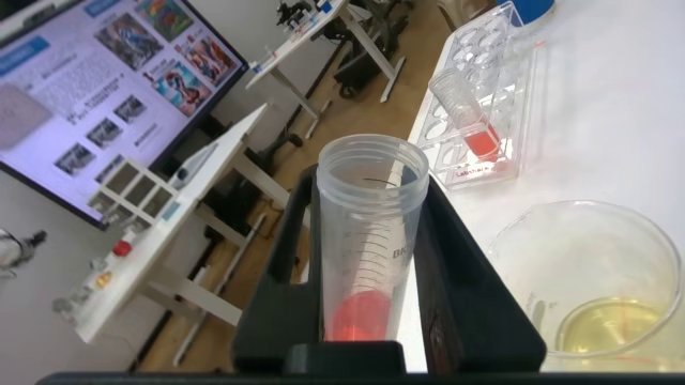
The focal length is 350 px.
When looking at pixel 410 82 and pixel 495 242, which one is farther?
pixel 410 82

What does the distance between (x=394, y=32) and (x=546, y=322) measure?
135.89 inches

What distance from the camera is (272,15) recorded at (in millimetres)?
3664

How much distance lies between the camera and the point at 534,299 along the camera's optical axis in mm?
261

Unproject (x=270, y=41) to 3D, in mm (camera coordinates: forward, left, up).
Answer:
(3618, 697, 1577)

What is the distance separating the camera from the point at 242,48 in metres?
3.411

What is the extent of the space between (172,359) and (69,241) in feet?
3.790

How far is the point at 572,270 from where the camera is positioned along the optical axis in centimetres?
25.6

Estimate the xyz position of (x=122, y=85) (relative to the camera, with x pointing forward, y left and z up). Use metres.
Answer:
(2.511, 1.569, 0.779)

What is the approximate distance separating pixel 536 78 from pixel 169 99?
2.858m

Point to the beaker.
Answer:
(599, 283)

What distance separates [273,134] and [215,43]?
110.3cm

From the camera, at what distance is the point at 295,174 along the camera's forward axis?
289.2 cm

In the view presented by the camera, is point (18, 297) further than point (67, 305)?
Yes

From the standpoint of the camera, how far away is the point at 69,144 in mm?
2249

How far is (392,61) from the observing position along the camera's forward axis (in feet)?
9.942

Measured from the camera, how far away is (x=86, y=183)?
2.290 meters

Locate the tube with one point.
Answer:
(368, 246)

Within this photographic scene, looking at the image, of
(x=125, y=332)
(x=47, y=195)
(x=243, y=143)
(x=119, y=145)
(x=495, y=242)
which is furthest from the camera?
(x=125, y=332)
